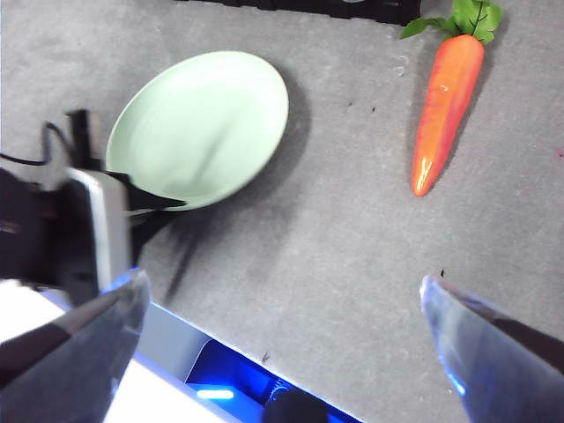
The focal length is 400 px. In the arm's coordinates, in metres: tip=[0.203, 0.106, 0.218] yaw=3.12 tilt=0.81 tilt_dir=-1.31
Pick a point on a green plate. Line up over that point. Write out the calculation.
Green plate: pixel (200, 129)
Spot straight below the gripper: (359, 340)
Gap right in the image ≈ -0.159 m
Gap up in the image ≈ 0.222 m
Image right, in the arm's axes = (cos(yaw), sin(yaw)) = (cos(3.12), sin(3.12)) = (-1.000, 0.022)
Image up, in the arm's axes = (-sin(yaw), cos(yaw)) = (-0.022, -1.000)
Move = gap right * image right + gap up * image up = -0.159 * (-1.000, 0.022) + 0.222 * (-0.022, -1.000) = (0.154, -0.225) m
Target = tip + move = (0.203, 0.106) + (0.154, -0.225) = (0.357, -0.119) m
Length of the move = sqrt(0.154^2 + (-0.225)^2) = 0.273 m
Lined up already (within 0.02 m)? 0.273 >= 0.02, so no
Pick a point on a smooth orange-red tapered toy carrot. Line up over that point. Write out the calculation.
Smooth orange-red tapered toy carrot: pixel (474, 18)
Spot straight below the gripper: (359, 340)
Gap right in the image ≈ 0.118 m
Gap up in the image ≈ 0.260 m
Image right, in the arm's axes = (cos(yaw), sin(yaw)) = (cos(3.12), sin(3.12)) = (-1.000, 0.022)
Image up, in the arm's axes = (-sin(yaw), cos(yaw)) = (-0.022, -1.000)
Move = gap right * image right + gap up * image up = 0.118 * (-1.000, 0.022) + 0.260 * (-0.022, -1.000) = (-0.124, -0.257) m
Target = tip + move = (0.203, 0.106) + (-0.124, -0.257) = (0.079, -0.151) m
Length of the move = sqrt((-0.124)^2 + (-0.257)^2) = 0.285 m
Lined up already (within 0.02 m)? 0.285 >= 0.02, so no
